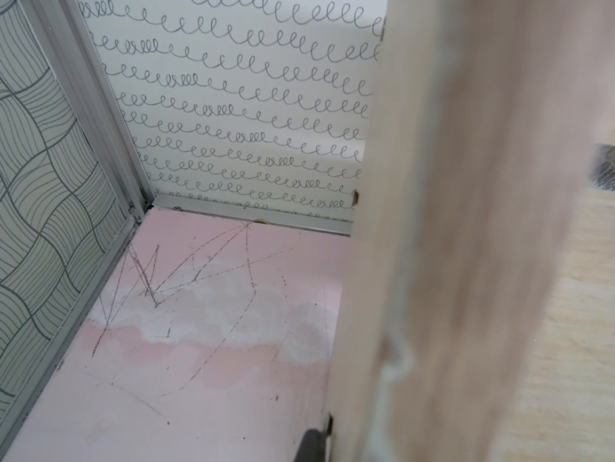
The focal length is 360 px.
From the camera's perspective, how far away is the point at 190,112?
44.0 centimetres

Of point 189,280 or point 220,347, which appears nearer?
point 220,347

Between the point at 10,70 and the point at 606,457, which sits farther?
the point at 10,70

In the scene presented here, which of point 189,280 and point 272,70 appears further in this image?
point 189,280

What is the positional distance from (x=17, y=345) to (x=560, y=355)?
47.3 cm

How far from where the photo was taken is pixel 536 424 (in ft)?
0.339

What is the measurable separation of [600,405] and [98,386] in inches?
15.52

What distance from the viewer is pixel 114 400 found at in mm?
349

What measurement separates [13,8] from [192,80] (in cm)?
14.6

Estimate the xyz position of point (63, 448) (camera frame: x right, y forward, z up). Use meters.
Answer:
(-0.205, 0.327, -0.174)

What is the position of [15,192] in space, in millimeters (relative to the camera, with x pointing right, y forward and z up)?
(-269, 374, 33)

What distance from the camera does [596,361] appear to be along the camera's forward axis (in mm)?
113

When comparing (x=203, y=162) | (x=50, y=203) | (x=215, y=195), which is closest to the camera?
(x=50, y=203)

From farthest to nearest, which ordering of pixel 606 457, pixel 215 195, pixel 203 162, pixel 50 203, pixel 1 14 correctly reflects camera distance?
1. pixel 215 195
2. pixel 203 162
3. pixel 50 203
4. pixel 1 14
5. pixel 606 457

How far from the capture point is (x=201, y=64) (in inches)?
15.55

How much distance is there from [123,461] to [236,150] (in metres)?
0.320

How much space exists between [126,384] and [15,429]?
0.301 ft

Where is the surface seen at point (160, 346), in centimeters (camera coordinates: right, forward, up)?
(-14.6, 38.1, -11.0)

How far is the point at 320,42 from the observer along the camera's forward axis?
35.3 cm

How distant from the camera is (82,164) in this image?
454 millimetres

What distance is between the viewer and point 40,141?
397 millimetres

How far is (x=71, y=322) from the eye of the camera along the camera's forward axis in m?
0.415

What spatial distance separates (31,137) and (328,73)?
29.4 cm
